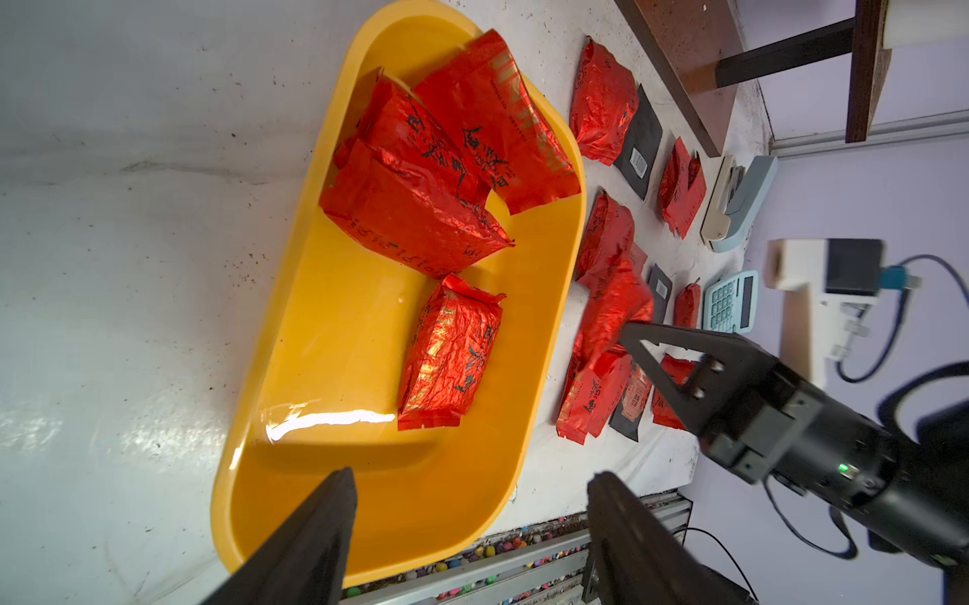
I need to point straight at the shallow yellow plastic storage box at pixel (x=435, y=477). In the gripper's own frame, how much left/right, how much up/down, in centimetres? 2.8 cm to the left, 12.1 cm down
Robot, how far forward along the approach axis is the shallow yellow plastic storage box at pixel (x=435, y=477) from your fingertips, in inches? about 3.7 in
